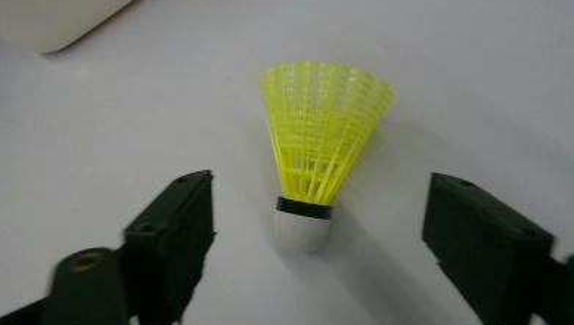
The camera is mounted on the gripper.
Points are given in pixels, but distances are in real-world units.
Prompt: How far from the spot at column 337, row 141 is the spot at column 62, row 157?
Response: Somewhere around 0.186 m.

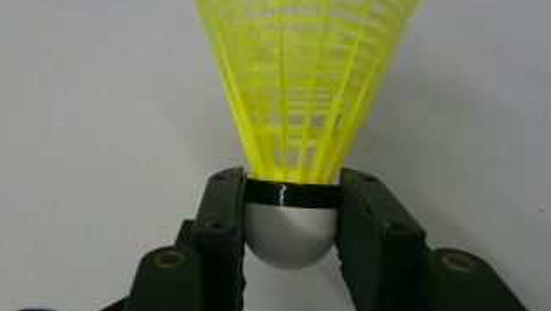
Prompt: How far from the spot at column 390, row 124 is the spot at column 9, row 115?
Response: Somewhere around 0.183 m.

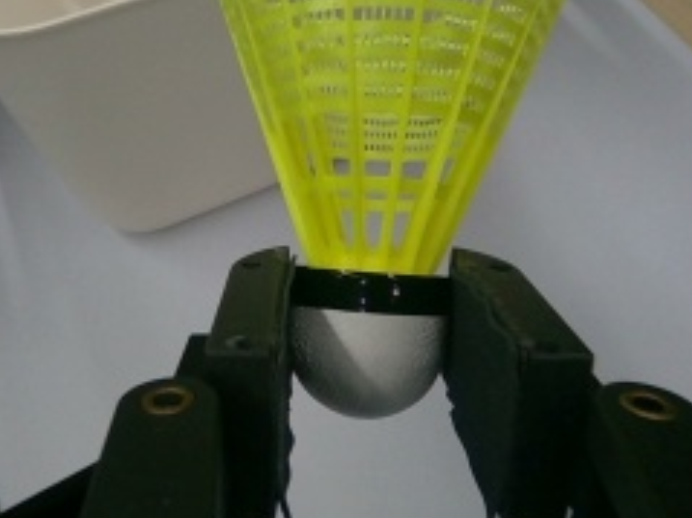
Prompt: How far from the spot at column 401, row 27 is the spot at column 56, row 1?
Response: Somewhere around 0.338 m.

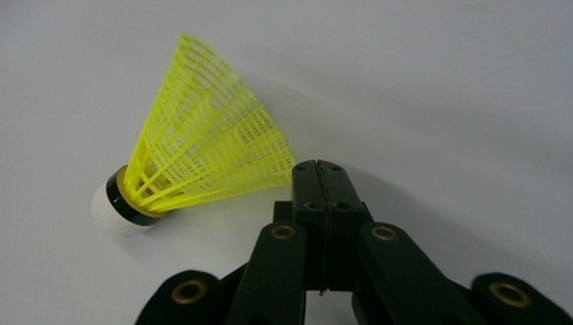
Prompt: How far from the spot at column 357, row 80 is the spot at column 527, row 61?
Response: Somewhere around 0.071 m.

